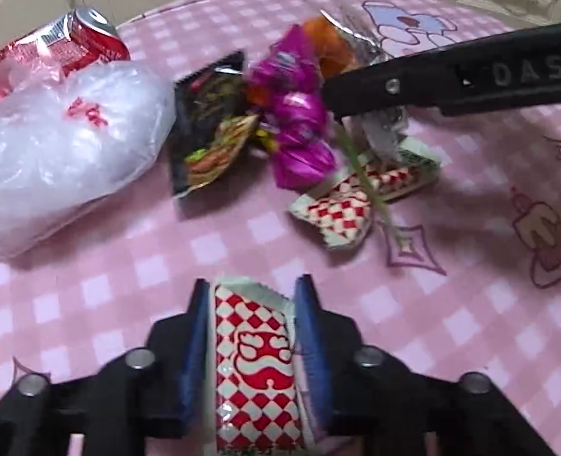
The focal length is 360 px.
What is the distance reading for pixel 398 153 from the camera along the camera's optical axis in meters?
0.146

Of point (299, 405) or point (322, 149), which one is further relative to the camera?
point (322, 149)

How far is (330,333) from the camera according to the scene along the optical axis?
92 millimetres

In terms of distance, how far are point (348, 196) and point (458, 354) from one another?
0.076 m

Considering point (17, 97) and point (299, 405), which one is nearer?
point (299, 405)

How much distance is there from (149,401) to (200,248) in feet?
0.259

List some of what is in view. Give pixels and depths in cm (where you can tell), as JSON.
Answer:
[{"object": "dark snack packet", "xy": [209, 125], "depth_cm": 15.6}, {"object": "crushed red can", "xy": [60, 46], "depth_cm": 16.5}, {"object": "red-and-white checked wrapper", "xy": [256, 370], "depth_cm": 10.2}, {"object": "round pink checked table", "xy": [130, 253], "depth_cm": 13.9}, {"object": "crumpled clear plastic bag", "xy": [53, 152]}]

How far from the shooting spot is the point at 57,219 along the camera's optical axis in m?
0.123

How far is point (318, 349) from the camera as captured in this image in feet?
0.286

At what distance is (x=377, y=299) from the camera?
0.130m

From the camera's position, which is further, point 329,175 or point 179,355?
point 329,175

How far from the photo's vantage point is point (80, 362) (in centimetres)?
11.2

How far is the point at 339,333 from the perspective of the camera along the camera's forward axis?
93 mm

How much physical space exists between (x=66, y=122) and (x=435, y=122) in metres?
0.187

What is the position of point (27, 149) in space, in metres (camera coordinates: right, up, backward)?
(-0.099, 0.029, -0.114)

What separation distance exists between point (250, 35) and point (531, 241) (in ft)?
0.735

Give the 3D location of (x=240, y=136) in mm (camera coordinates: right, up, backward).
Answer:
(-17, 38, -148)

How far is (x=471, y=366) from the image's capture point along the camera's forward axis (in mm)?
114
